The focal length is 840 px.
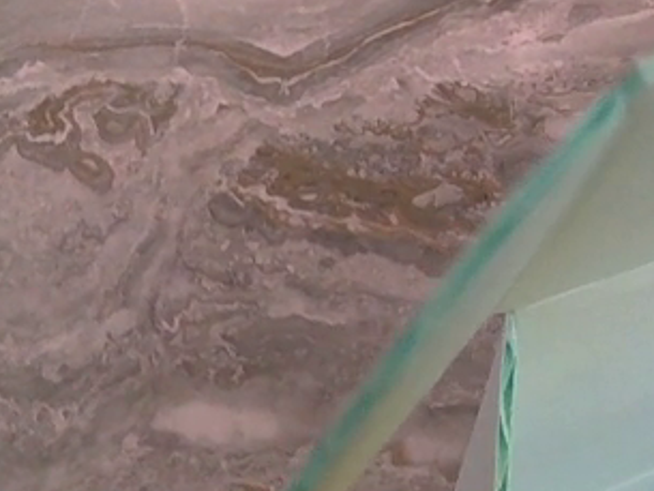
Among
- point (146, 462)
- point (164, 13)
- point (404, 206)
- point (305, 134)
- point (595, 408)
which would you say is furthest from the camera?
point (164, 13)

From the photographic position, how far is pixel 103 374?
0.245 metres

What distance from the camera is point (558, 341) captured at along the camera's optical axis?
99 mm

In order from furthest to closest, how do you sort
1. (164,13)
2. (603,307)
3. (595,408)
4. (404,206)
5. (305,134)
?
(164,13) → (305,134) → (404,206) → (595,408) → (603,307)

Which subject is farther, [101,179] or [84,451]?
[101,179]

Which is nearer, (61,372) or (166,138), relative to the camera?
(61,372)

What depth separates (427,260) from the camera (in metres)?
0.256

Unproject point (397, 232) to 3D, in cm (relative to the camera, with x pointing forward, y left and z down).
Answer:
(26.3, -2.2, -0.4)

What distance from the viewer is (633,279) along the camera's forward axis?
92mm

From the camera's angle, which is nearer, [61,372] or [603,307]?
[603,307]

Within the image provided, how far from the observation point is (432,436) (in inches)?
8.82

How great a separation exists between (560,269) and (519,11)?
25.5 centimetres

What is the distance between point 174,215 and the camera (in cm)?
27.4

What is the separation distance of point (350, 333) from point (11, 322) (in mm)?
96

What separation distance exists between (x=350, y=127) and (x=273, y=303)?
0.235 feet

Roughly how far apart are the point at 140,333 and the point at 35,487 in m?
0.048

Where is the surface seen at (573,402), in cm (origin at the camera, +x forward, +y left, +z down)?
(11.6, -3.5, 2.2)

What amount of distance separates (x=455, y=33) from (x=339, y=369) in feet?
0.467

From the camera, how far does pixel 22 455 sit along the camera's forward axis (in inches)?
9.20

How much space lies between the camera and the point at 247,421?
23.2cm

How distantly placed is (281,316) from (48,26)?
0.155 meters

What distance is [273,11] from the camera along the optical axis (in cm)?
32.5

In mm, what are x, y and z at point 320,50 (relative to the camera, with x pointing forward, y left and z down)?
(312, 2, -71)
